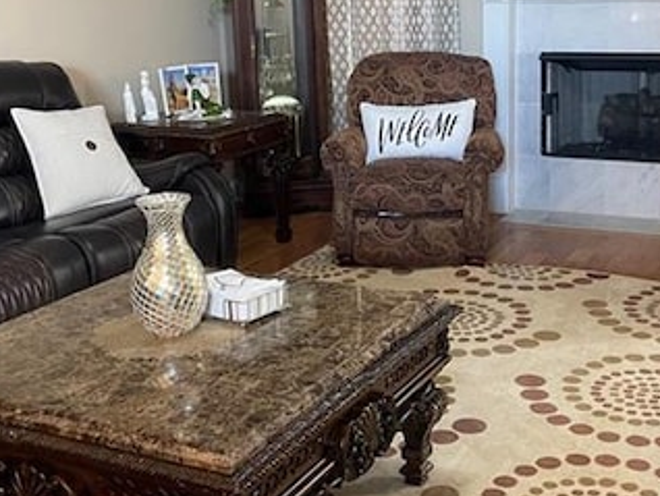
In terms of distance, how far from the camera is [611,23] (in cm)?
493

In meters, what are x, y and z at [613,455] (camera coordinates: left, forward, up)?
(-0.77, 2.65, -0.56)

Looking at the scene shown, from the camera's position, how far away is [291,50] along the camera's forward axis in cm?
528

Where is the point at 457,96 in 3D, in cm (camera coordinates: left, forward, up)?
(-61, 457, 72)

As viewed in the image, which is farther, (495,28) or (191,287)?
(495,28)

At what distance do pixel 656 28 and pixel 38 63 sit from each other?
3.00 meters

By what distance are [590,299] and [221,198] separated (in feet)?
5.04

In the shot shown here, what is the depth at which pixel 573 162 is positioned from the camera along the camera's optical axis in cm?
525

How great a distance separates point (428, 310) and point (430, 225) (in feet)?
6.03

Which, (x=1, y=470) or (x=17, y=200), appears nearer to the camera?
(x=1, y=470)

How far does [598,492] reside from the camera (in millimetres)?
2482

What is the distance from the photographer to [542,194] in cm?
538

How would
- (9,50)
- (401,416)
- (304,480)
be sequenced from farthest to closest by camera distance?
(9,50) → (401,416) → (304,480)

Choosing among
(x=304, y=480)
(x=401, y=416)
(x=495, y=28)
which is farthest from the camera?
(x=495, y=28)

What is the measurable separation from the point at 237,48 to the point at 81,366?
3.32 metres

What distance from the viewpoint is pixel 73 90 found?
4.18m

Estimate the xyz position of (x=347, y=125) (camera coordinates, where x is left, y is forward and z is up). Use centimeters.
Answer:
(-9, 471, 60)

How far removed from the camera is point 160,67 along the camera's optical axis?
505cm

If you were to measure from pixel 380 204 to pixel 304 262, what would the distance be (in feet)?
1.61

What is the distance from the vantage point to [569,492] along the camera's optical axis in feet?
8.17

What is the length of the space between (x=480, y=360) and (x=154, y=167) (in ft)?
5.15

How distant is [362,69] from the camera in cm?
473

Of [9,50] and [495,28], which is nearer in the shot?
[9,50]
